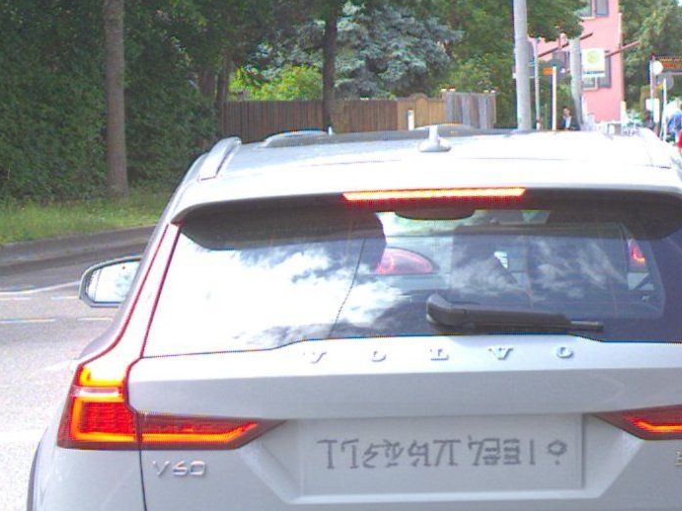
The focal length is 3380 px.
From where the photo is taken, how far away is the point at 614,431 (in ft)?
22.5

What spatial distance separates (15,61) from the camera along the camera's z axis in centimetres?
5526

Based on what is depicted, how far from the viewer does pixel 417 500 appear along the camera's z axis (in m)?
6.90

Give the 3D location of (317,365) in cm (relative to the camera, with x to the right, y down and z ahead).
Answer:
(-5, 22, 691)

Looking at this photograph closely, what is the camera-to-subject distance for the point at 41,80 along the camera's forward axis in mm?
56578

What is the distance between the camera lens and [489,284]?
28.4ft

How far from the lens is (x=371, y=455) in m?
6.89

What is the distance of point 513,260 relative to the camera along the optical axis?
27.8 ft

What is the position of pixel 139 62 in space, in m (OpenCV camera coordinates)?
(-3.03, -2.89, 50.94)

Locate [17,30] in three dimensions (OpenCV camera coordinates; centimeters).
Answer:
(-528, -365, 5504)

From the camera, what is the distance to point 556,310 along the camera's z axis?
8.79m

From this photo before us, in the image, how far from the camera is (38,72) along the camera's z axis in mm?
56340
